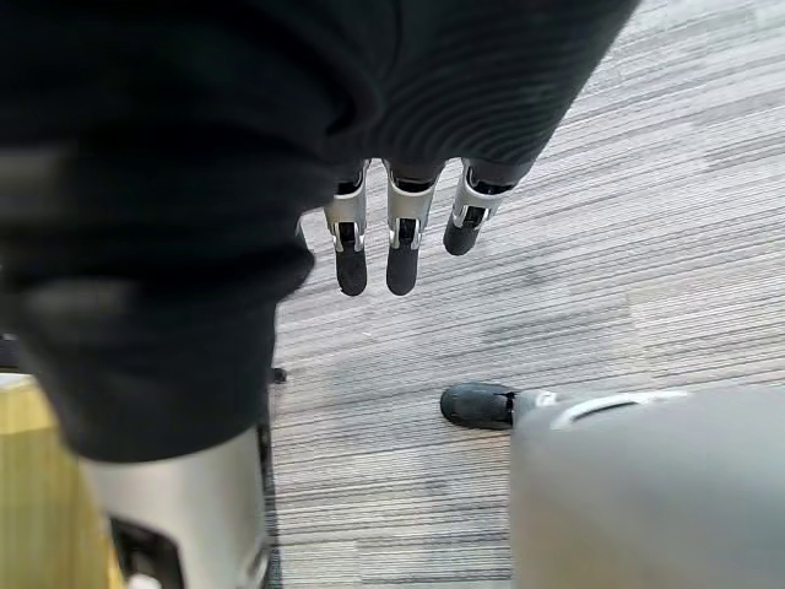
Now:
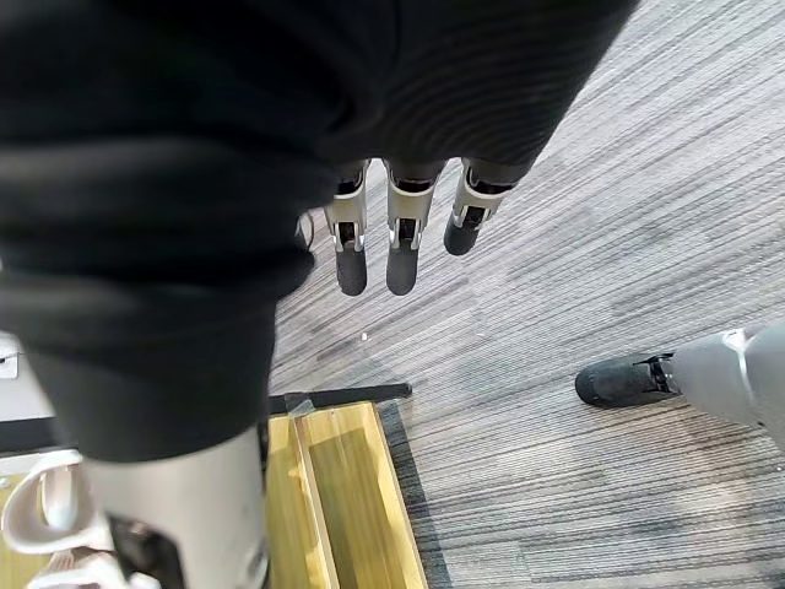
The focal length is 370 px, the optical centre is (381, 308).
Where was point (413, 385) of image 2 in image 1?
[289, 372]
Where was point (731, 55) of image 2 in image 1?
[626, 142]
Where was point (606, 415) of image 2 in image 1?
[459, 430]
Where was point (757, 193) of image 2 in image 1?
[616, 264]
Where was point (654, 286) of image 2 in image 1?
[521, 323]
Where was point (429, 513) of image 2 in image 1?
[276, 507]
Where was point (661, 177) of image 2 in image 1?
[548, 230]
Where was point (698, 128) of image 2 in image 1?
[585, 196]
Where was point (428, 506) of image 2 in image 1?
[276, 499]
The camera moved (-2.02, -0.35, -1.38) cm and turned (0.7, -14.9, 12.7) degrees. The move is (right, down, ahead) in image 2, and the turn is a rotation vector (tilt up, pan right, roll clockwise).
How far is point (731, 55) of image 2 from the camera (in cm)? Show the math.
Match in image 1: (626, 142)
Lens distortion: too large to triangulate
Depth by eye ≈ 47.5 cm
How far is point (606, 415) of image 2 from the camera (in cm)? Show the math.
Match in image 1: (459, 430)
Lens distortion: small
Without the rotation = (459, 430) rotated by (-0.7, 14.9, -12.7) degrees = (597, 415)
Disparity in x = 597 - 606 = -9 px, too small to triangulate
Depth by eye ≈ 51.7 cm
